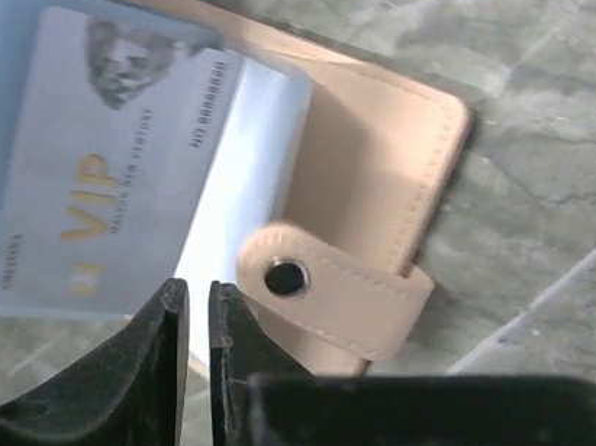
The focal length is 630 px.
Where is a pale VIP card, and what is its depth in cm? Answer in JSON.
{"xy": [128, 90], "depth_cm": 14.3}
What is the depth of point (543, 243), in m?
0.14
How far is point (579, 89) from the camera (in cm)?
12.9
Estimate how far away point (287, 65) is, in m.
0.16
